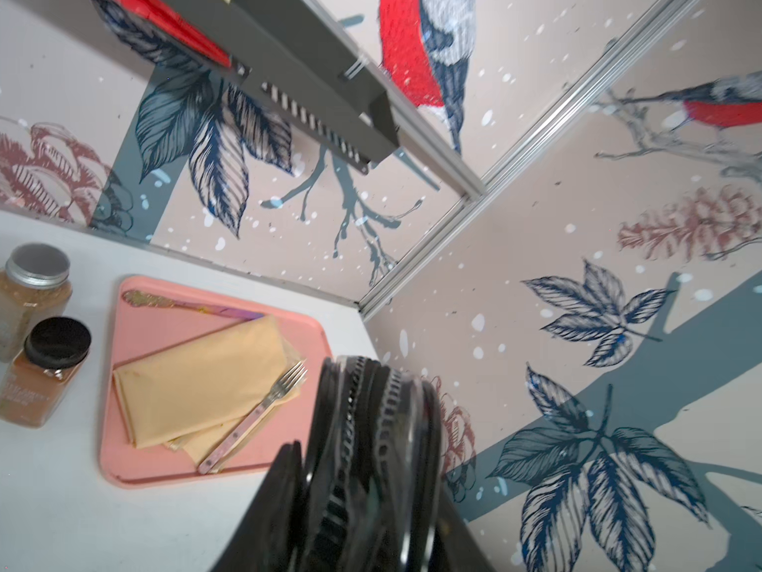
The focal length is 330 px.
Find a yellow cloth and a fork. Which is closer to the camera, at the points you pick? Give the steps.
Yellow cloth: pixel (196, 386), depth: about 44.1 cm
Fork: pixel (295, 374), depth: about 56.3 cm
Comparison: 44.1 < 56.3
Answer: yellow cloth
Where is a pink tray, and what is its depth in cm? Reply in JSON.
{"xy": [150, 329], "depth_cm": 45.6}
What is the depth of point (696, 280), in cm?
51.4
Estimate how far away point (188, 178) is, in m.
0.54
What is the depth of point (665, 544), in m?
0.48
